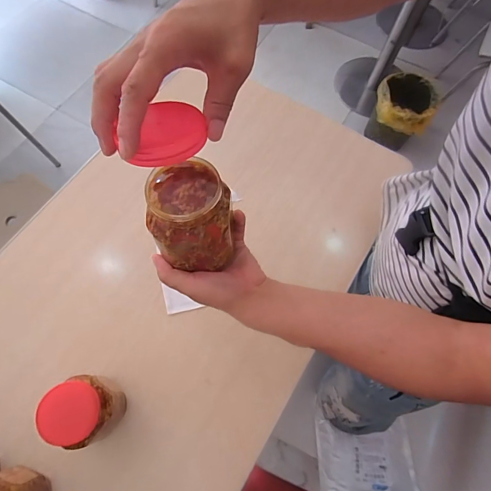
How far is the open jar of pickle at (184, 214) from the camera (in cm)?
33.2
